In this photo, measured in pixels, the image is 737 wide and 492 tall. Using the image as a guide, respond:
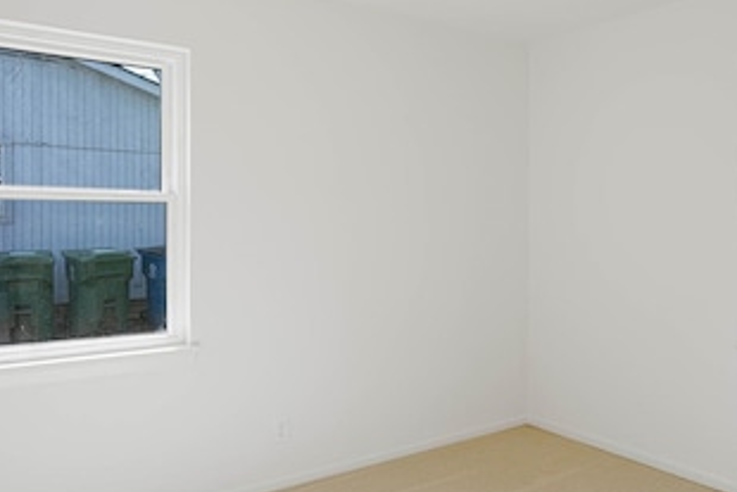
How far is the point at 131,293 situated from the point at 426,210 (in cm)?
169

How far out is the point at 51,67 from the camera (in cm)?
333

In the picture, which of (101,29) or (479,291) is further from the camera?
(479,291)

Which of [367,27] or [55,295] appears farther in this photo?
[367,27]

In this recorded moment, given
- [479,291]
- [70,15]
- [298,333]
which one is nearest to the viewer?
[70,15]

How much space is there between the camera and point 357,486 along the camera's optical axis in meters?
3.81

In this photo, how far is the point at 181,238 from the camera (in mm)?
3605

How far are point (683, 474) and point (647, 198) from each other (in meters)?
1.49

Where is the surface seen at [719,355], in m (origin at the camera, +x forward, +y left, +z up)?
(3.59, -1.78, -0.55)

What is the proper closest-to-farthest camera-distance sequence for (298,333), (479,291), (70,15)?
(70,15) < (298,333) < (479,291)

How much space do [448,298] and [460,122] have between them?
106 cm

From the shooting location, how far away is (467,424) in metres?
4.53

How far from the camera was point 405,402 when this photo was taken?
4.27m

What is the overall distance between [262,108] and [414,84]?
3.22 ft

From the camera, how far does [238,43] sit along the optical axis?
3.69 meters

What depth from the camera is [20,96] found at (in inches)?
128

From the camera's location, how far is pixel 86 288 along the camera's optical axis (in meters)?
3.45

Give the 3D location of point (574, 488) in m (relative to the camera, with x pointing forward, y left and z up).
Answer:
(3.63, -1.05, -1.23)

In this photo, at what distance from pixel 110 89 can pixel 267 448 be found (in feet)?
6.02

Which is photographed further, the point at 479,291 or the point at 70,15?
the point at 479,291

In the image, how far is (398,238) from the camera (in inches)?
167

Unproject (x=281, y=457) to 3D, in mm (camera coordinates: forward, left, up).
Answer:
(3821, 431, -1088)

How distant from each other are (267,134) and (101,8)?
879mm
